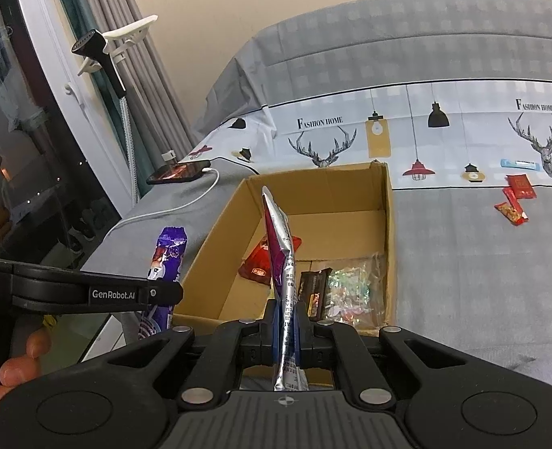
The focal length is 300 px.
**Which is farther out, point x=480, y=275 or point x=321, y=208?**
point x=321, y=208

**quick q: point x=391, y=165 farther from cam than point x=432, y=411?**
yes

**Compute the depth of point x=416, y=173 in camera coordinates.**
~670 millimetres

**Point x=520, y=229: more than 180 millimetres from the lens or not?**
yes

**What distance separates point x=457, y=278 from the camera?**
~416 millimetres

